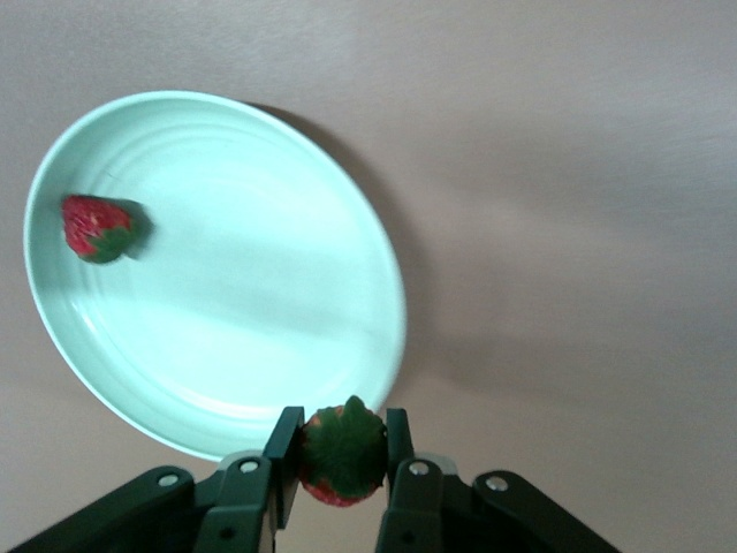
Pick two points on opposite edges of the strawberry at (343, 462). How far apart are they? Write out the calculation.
Real size: about 3.0 cm
Edge pixels: (343, 404), (343, 507)
Size in pixels = 507 - 404 = 103 px
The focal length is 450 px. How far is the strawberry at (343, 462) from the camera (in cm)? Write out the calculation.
Distance = focal length * real size / size in pixels = 450 * 3.0 / 103 = 13.1 cm
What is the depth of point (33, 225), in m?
0.220
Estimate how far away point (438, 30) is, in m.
0.182
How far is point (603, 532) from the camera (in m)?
0.262
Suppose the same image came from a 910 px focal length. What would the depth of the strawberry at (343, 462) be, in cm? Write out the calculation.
Distance = focal length * real size / size in pixels = 910 * 3.0 / 103 = 26.5 cm
